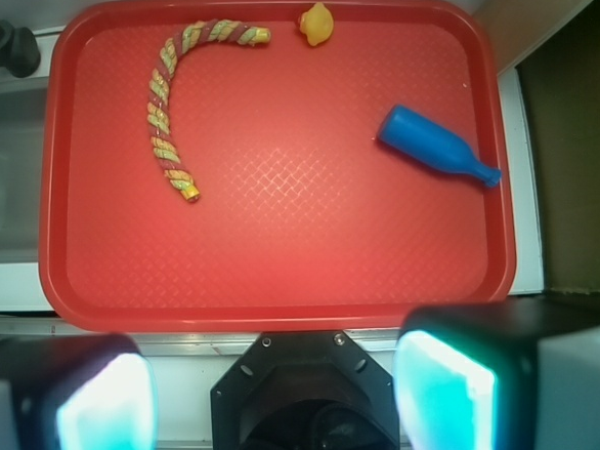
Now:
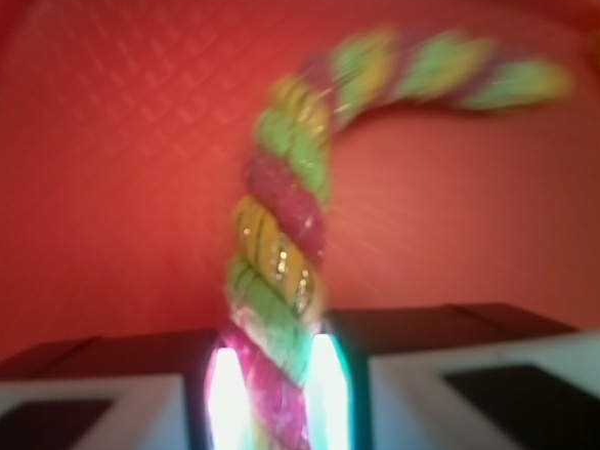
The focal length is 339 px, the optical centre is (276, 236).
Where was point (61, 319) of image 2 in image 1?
[105, 139]
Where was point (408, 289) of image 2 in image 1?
[231, 123]
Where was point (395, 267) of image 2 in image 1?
[226, 115]
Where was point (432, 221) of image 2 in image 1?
[240, 98]
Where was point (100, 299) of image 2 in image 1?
[119, 131]
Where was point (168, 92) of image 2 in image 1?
[142, 59]
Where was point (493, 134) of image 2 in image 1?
[264, 65]
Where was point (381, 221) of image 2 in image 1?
[220, 99]
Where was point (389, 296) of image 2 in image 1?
[224, 125]
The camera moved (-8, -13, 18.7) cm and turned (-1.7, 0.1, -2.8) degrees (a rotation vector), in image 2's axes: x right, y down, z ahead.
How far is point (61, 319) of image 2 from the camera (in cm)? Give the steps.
Same point in image 1: (105, 139)
Lens distortion: too large to triangulate
Depth ≈ 10.6 cm
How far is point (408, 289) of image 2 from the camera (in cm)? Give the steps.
Same point in image 1: (231, 123)
Lens distortion: small
Corrected for the turn = (231, 123) rotated by (1.7, -0.1, 2.8) degrees = (236, 110)
Disparity in y = 110 - 289 = -179 px
Pixels from centre = 110 - 236 = -126 px
Depth = (focal length × move down - pixels from centre × move ahead) / disparity = (339 × (-13) - (-126) × 18.7) / (-179) = (-4407 - (-2356.2)) / (-179) = -2050.8 / (-179) = 11.5 cm
